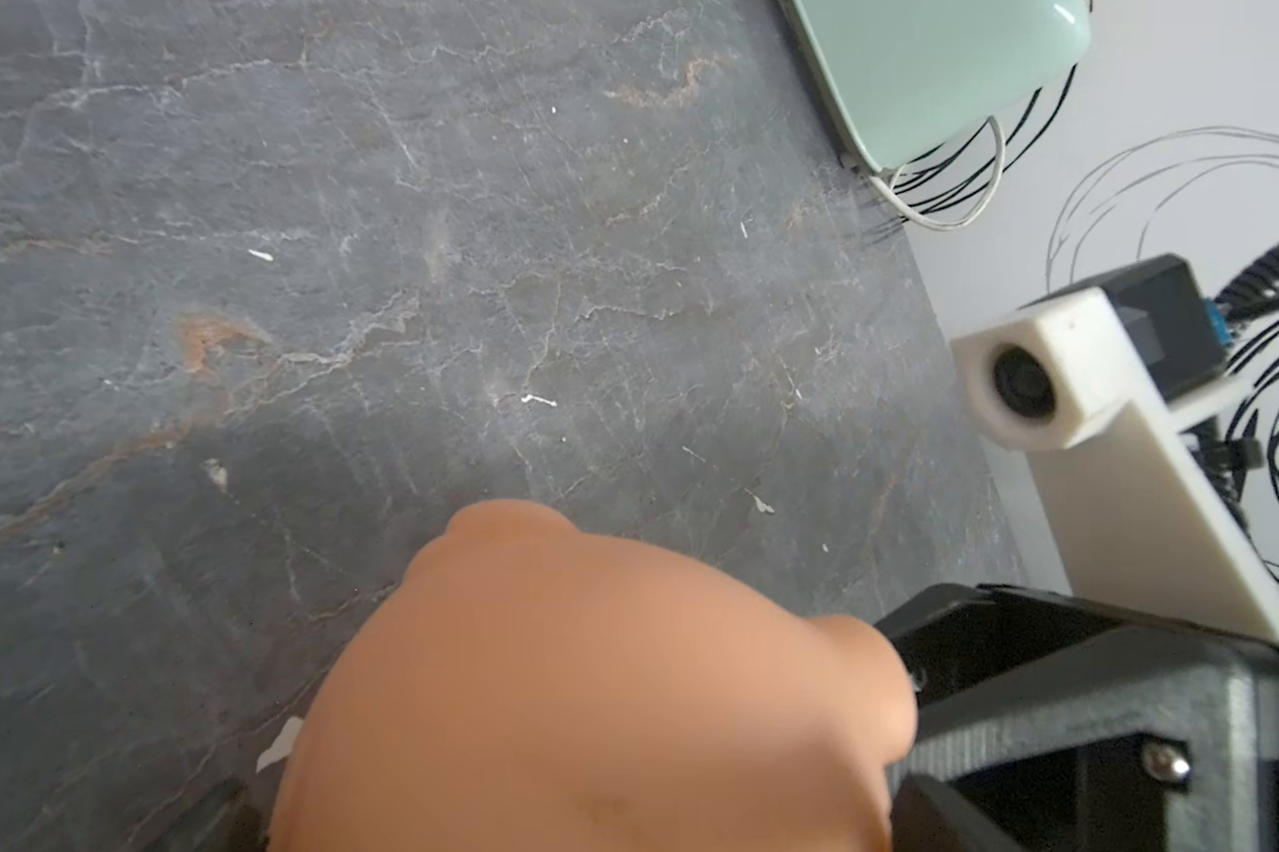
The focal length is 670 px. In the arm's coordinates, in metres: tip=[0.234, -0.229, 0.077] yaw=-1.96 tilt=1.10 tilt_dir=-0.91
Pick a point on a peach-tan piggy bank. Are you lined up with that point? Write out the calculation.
Peach-tan piggy bank: pixel (700, 843)
Spot straight below the gripper: (570, 790)
Error right in the picture: about 0.000 m
Error up in the picture: about -0.004 m
Picture right, in the arm's axes = (cos(yaw), sin(yaw)) = (cos(-1.96), sin(-1.96)) = (-0.379, -0.925)
Picture up, in the arm's axes = (-sin(yaw), cos(yaw)) = (0.925, -0.379)
Move = error right * picture right + error up * picture up = 0.000 * (-0.379, -0.925) + (-0.004) * (0.925, -0.379) = (-0.004, 0.002) m
Target = tip + move = (0.234, -0.229) + (-0.004, 0.002) = (0.230, -0.227) m
Length of the move = sqrt((-0.004)^2 + 0.002^2) = 0.004 m
Lined up (within 0.02 m)? 0.004 < 0.02, so yes
